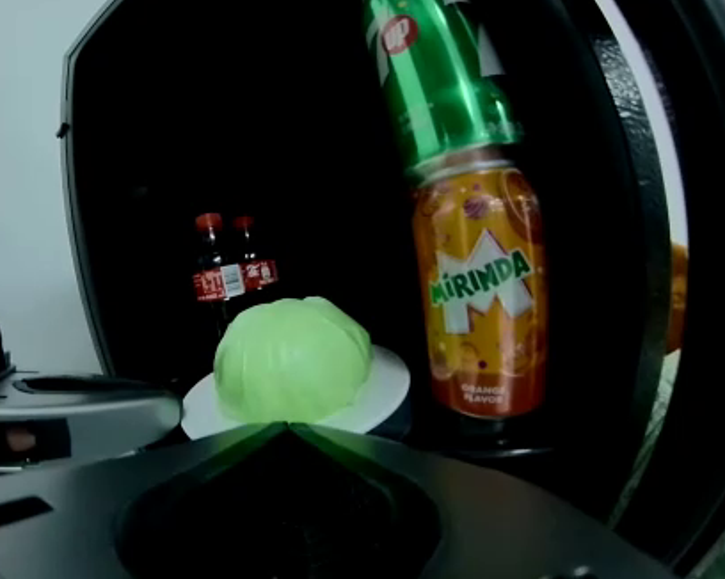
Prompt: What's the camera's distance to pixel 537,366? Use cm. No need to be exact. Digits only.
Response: 11

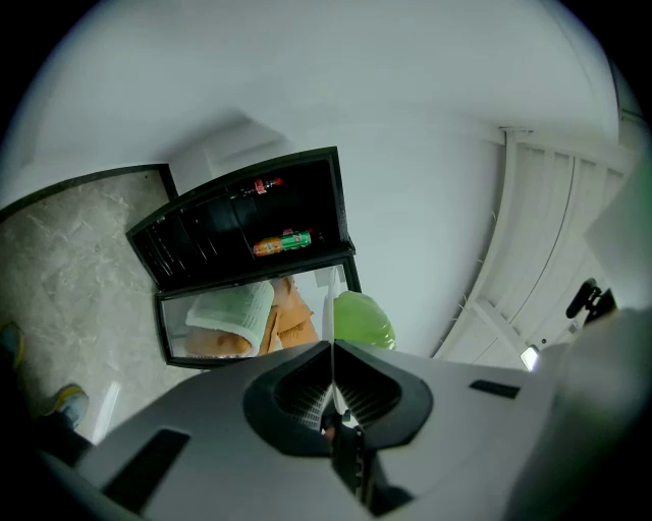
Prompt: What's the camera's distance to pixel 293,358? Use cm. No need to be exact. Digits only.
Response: 7

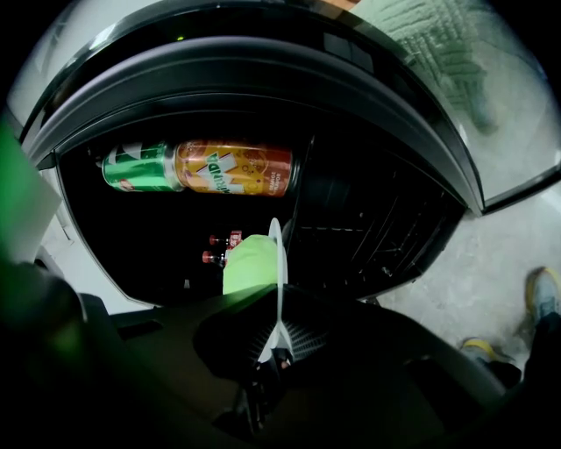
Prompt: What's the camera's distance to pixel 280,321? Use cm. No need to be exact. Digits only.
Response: 10

